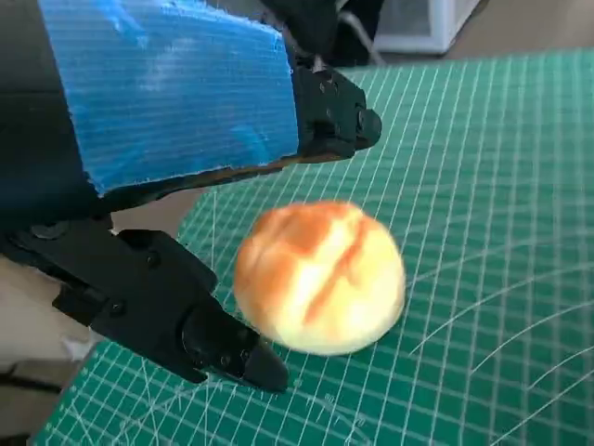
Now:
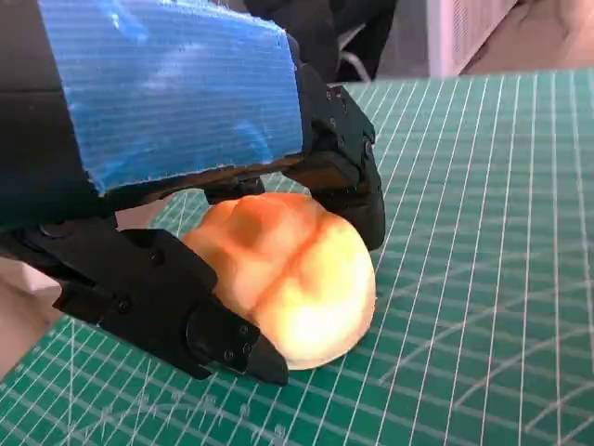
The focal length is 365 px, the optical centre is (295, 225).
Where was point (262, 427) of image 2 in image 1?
[314, 396]
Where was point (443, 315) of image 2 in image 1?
[460, 297]
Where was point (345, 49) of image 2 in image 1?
[343, 8]
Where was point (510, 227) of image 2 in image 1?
[518, 215]
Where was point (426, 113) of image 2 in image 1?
[436, 101]
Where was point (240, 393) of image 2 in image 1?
[292, 369]
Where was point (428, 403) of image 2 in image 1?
[450, 371]
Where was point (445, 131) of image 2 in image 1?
[456, 120]
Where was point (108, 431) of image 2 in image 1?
[184, 404]
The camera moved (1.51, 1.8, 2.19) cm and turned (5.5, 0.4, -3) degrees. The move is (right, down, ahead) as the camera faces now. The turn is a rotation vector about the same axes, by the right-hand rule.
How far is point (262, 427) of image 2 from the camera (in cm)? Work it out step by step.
Same point in image 1: (314, 396)
Lens distortion: small
Corrected for the turn = (314, 396) rotated by (-5.5, -0.4, 3) degrees = (302, 442)
Shift in x = 302 − 262 = 40 px
Pixels from centre = 302 − 295 = 7 px
Depth = (focal length × move right − pixels from centre × move ahead) / shift = (365 × 1.51 − 7 × 2.19) / 40 = (551.15 − 15.33) / 40 = 535.82 / 40 = 13.4 cm
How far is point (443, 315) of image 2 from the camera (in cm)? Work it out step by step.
Same point in image 1: (460, 297)
Lens distortion: small
Corrected for the turn = (460, 297) rotated by (-5.5, -0.4, 3) degrees = (456, 343)
Shift in y = 343 − 315 = 28 px
Pixels from centre = 343 − 225 = 118 px
Depth = (focal length × move down − pixels from centre × move ahead) / shift = (365 × 1.8 − 118 × 2.19) / 28 = (657 − 258.42) / 28 = 398.58 / 28 = 14.2 cm
